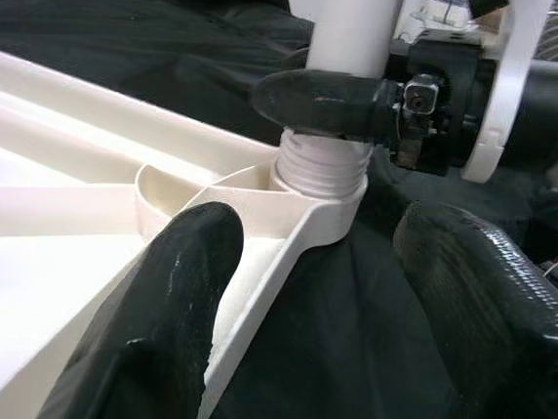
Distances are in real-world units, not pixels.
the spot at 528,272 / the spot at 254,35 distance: 21.2 in
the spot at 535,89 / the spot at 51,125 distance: 9.9 in
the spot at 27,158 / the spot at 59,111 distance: 1.5 in
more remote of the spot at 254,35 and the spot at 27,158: The spot at 254,35
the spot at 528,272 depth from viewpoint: 2.5 in
